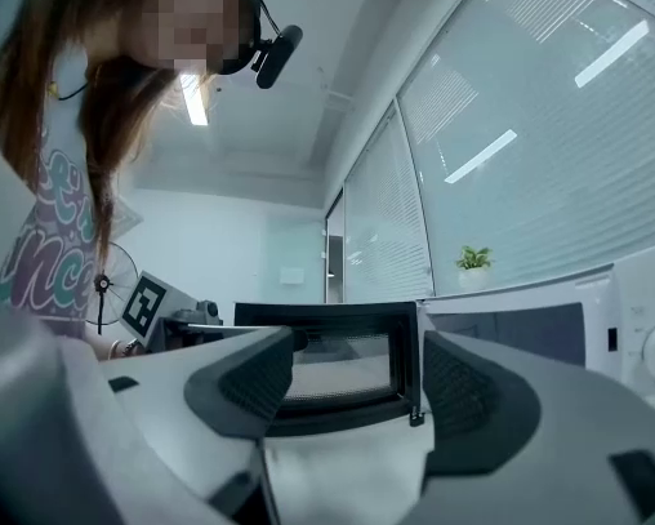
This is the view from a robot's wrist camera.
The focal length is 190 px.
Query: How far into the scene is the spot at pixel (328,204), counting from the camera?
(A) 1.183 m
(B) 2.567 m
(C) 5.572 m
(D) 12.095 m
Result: B
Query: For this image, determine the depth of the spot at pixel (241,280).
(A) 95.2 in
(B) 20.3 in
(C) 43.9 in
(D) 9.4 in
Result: A
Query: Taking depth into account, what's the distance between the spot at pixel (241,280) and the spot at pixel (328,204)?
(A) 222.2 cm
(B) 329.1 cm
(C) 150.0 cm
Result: C
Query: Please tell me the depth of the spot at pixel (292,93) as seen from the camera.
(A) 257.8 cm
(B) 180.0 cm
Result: B
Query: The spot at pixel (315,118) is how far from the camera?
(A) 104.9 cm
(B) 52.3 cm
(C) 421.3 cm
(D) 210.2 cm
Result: D
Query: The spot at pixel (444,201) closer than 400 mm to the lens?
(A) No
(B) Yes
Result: A
